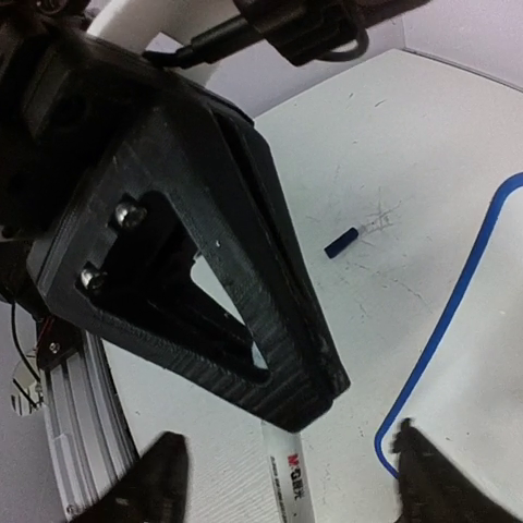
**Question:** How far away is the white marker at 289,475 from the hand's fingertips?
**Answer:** Looks like 8 millimeters.

